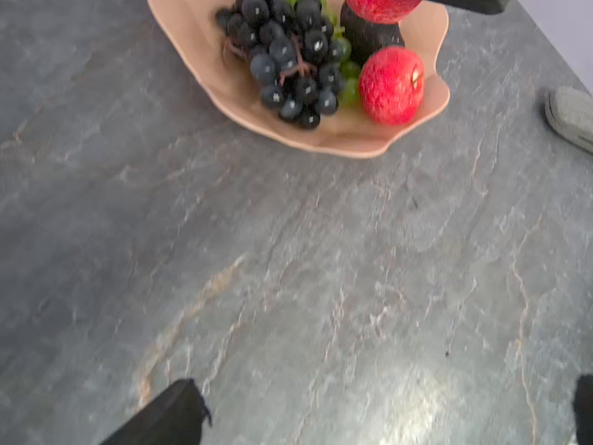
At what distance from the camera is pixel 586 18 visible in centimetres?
43.0

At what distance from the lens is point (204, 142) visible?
326mm

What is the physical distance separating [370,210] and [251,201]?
0.103 metres

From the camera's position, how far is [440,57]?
40.3cm

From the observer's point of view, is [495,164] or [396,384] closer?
[396,384]

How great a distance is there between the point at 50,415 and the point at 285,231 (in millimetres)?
171

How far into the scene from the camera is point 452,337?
1.044 ft

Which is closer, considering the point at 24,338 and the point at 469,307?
the point at 24,338

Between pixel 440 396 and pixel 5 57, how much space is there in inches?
16.11

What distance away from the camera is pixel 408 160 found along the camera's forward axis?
357mm

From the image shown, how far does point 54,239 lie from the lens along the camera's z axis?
29.1 centimetres

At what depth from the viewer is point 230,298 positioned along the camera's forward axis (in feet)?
0.979

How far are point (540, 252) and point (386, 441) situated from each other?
236mm

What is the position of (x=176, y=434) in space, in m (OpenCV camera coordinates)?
(-0.026, 0.045, 0.099)

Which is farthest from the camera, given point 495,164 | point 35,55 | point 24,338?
point 495,164

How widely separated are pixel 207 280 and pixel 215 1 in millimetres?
218

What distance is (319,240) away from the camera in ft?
1.052

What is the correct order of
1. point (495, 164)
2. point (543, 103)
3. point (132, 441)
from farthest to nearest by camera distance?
point (543, 103), point (495, 164), point (132, 441)

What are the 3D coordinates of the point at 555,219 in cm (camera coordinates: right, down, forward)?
(29.2, -0.2, 37.4)

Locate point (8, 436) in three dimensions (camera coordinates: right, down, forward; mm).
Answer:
(-155, 110, 262)

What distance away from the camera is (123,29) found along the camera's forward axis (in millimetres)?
339

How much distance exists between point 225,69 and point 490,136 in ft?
0.938
